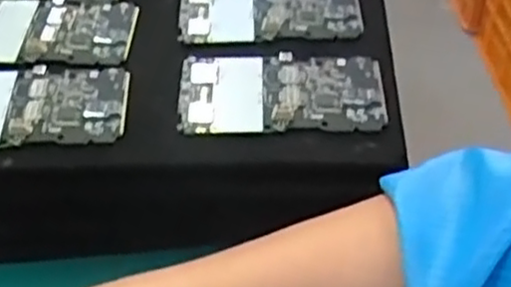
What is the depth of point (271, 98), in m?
0.47
